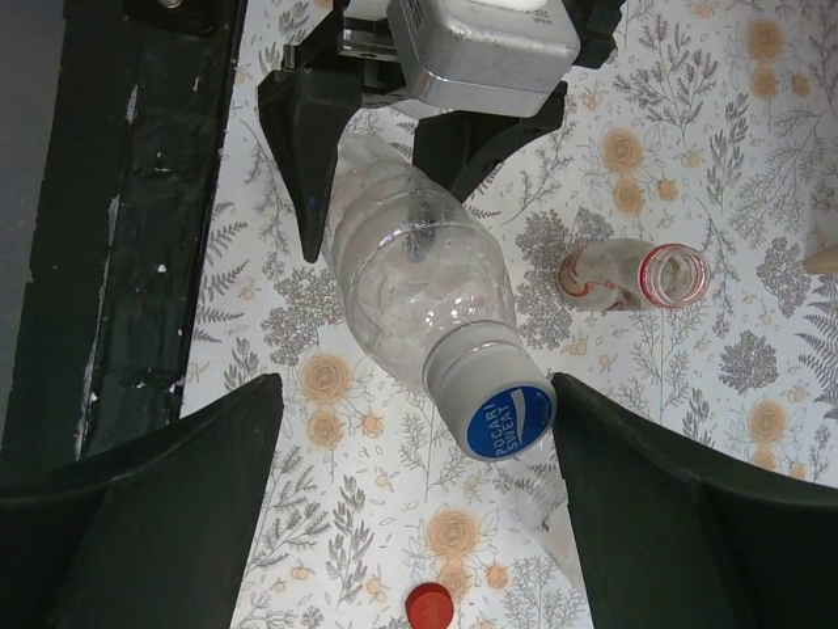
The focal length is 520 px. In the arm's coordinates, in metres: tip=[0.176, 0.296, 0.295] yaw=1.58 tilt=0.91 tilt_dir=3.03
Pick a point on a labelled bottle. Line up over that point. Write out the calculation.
Labelled bottle: pixel (417, 267)
Where the gripper would land: (412, 384)
Error right in the image ≈ 0.002 m
Error up in the image ≈ 0.036 m
Image right, in the arm's axes = (cos(yaw), sin(yaw)) = (cos(1.58), sin(1.58)) = (-0.009, 1.000)
Image up, in the arm's axes = (-sin(yaw), cos(yaw)) = (-1.000, -0.009)
Move = error right × image right + error up × image up = 0.002 × (-0.009, 1.000) + 0.036 × (-1.000, -0.009) = (-0.036, 0.002) m
Goal = tip + move = (0.176, 0.296) + (-0.036, 0.002) = (0.140, 0.298) m
Distance to move = √((-0.036)² + 0.002²) = 0.036 m
Lined up before moving (within 0.02 m)? 0.036 ≥ 0.02, so no
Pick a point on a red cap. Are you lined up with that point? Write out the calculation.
Red cap: pixel (428, 603)
Where the gripper would land: (412, 384)
Error right in the image ≈ 0.051 m
Error up in the image ≈ -0.207 m
Image right, in the arm's axes = (cos(yaw), sin(yaw)) = (cos(1.58), sin(1.58)) = (-0.009, 1.000)
Image up, in the arm's axes = (-sin(yaw), cos(yaw)) = (-1.000, -0.009)
Move = error right × image right + error up × image up = 0.051 × (-0.009, 1.000) + (-0.207) × (-1.000, -0.009) = (0.207, 0.053) m
Goal = tip + move = (0.176, 0.296) + (0.207, 0.053) = (0.383, 0.349) m
Distance to move = √(0.207² + 0.053²) = 0.214 m
Lined up (within 0.02 m)? 0.214 ≥ 0.02, so no
